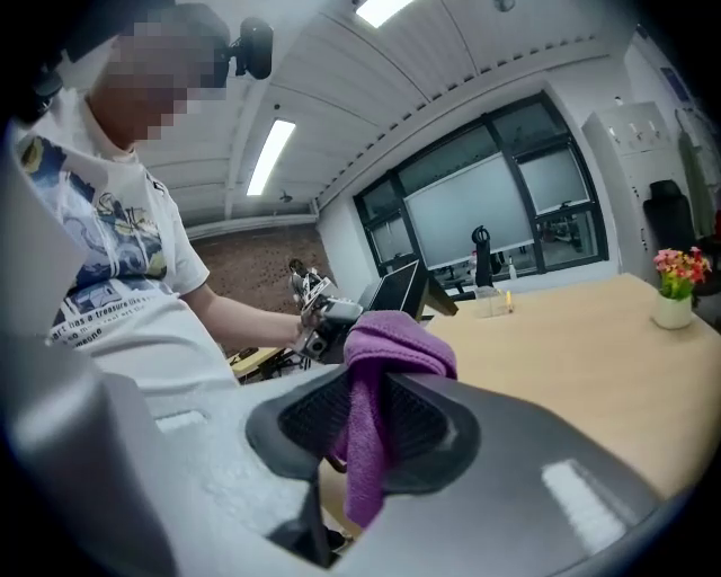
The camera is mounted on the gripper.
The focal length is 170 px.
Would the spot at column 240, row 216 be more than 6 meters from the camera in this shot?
no
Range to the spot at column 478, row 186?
1.78 meters
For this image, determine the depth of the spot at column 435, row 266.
2.50 meters
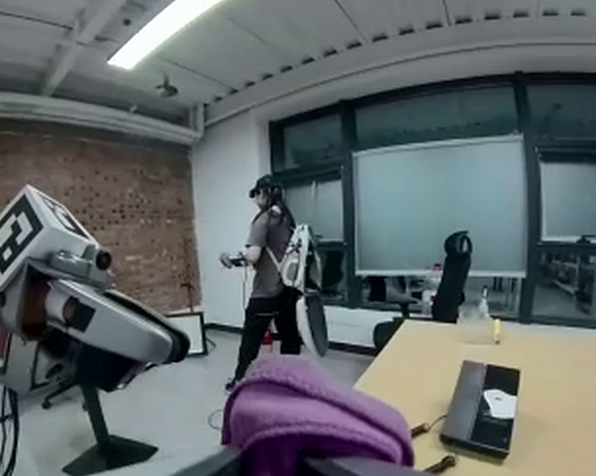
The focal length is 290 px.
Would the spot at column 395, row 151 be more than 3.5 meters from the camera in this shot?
no
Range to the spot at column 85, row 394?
1.03 meters
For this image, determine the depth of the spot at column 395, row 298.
2.81 meters
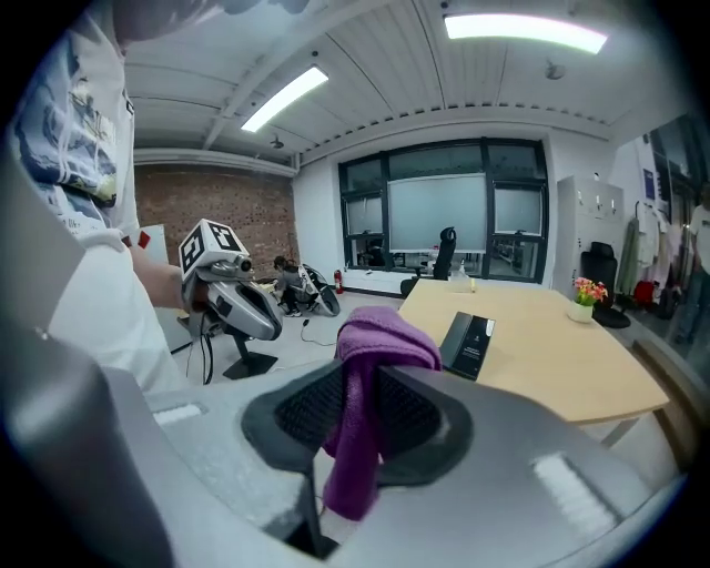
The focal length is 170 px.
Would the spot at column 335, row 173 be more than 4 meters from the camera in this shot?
no
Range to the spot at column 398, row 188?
2.52 meters
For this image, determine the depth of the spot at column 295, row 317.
2.17 meters
